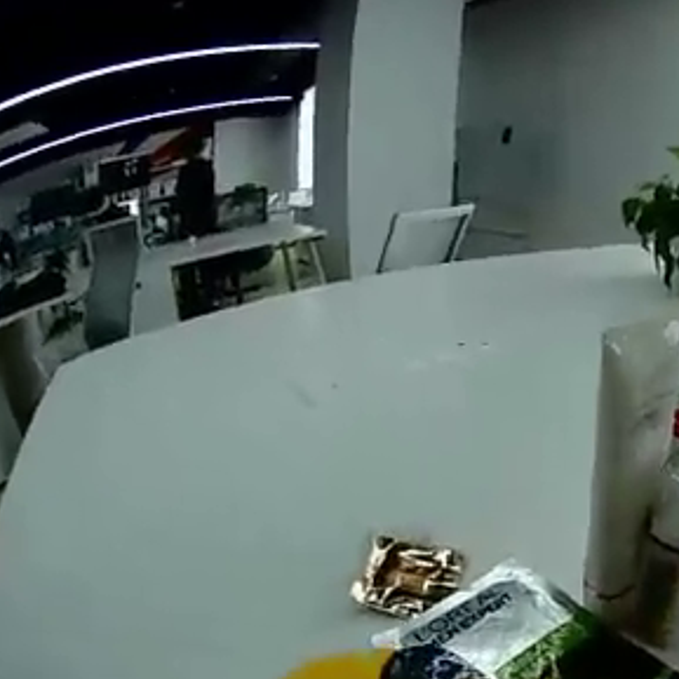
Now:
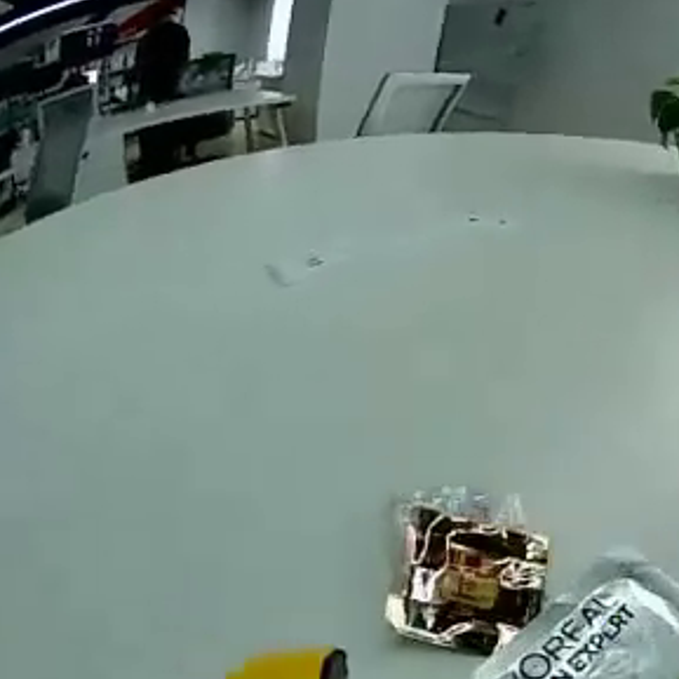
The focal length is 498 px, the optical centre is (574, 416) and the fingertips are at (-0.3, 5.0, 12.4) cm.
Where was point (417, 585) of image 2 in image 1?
[375, 579]
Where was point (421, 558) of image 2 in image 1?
[380, 564]
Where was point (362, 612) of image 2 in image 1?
[342, 594]
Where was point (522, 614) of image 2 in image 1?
[442, 598]
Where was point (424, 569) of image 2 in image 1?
[380, 570]
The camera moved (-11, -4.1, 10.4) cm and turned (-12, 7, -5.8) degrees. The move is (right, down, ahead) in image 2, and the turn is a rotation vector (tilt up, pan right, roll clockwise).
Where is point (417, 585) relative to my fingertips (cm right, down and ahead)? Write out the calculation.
Match in image 1: (375, 579)
Lens distortion: significant, but it mostly cancels in the depth
With the camera's turn undone = (375, 579) rotated by (12, -7, 5.8) degrees = (300, 452)
Shift in y = 452 − 585 = -133 px
Pixels from centre = 452 − 416 = 36 px
Depth = (focal length × move down − pixels from centre × move ahead) ÷ shift = (498 × (-4.1) − 36 × 10.4) ÷ (-133) = (-2041.8 − 374.4) ÷ (-133) = -2416.2 ÷ (-133) = 18.2 cm
Right of the camera ≈ -6.2 cm
Down from the camera ≈ 6.6 cm
Offset = (right, down, depth) − fingertips = (-6.2, 6.6, 18.2) − (-0.3, 5.0, 12.4) = (-5.9, 1.6, 5.8) cm
Between the fingers? no
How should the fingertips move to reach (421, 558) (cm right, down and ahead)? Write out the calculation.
Match in image 1: (380, 564)
Lens distortion: significant, but it mostly cancels in the depth
With the camera's turn undone = (380, 564) rotated by (12, -7, 5.8) degrees = (305, 437)
Shift in y = 437 − 558 = -121 px
Pixels from centre = 437 − 416 = 21 px
Depth = (focal length × move down − pixels from centre × move ahead) ÷ shift = (498 × (-4.1) − 21 × 10.4) ÷ (-121) = (-2041.8 − 218.4) ÷ (-121) = -2260.2 ÷ (-121) = 18.7 cm
Right of the camera ≈ -6.1 cm
Down from the camera ≈ 5.6 cm
Offset = (right, down, depth) − fingertips = (-6.1, 5.6, 18.7) − (-0.3, 5.0, 12.4) = (-5.8, 0.6, 6.3) cm
Between the fingers? no
